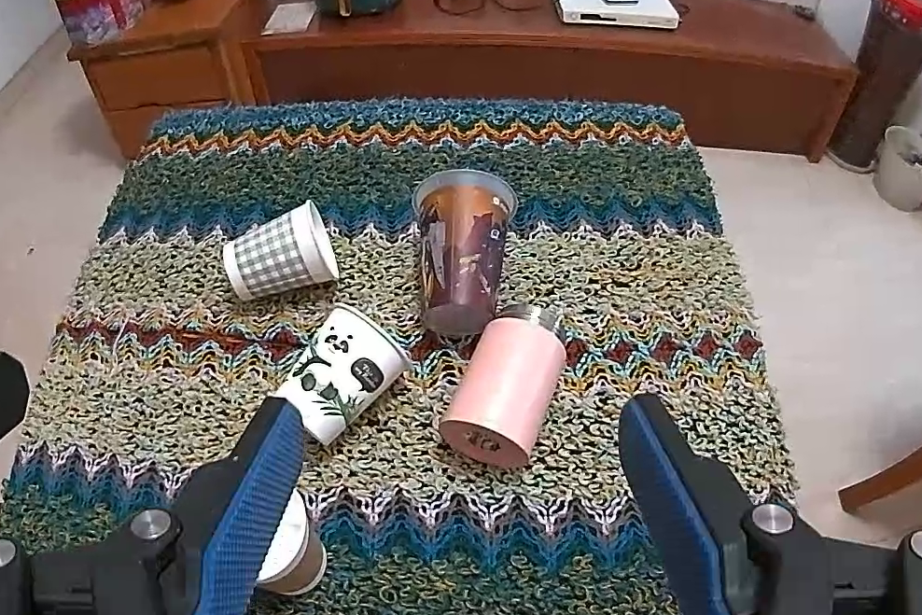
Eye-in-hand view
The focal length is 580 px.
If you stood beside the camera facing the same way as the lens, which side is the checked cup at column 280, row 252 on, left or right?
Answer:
left
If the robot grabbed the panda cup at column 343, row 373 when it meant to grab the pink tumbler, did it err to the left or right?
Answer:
left
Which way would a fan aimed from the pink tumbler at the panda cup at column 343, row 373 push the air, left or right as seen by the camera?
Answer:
left
